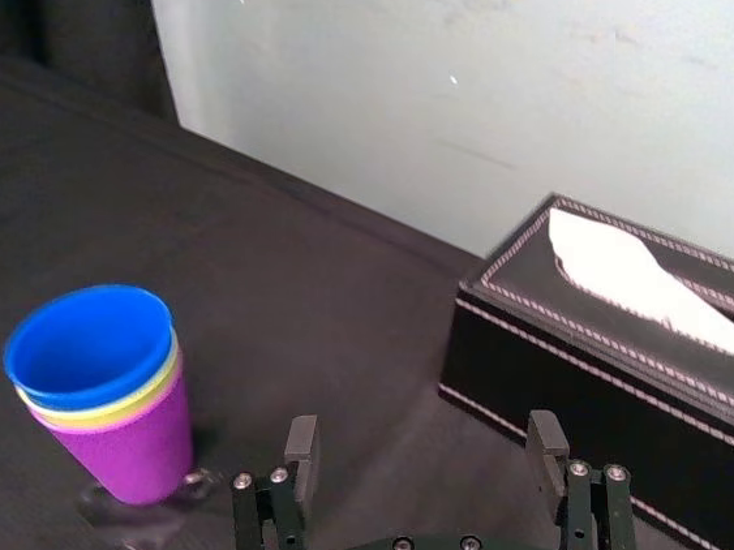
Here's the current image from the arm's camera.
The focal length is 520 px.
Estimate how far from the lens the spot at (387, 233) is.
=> Looks like 46.3 centimeters.
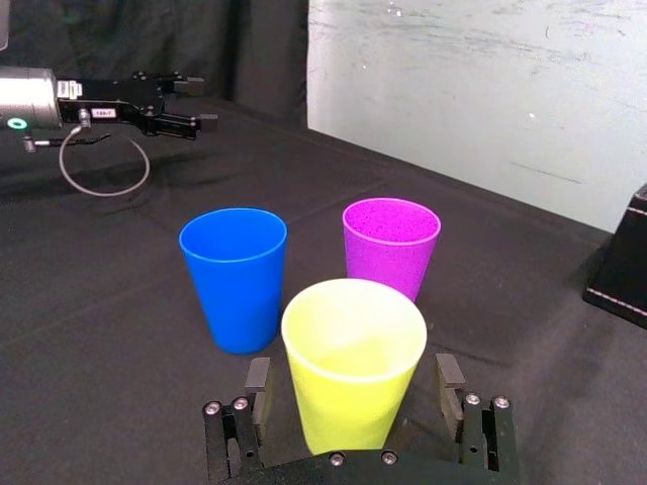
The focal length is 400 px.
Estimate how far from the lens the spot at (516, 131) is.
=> Looks like 70.7 centimeters.
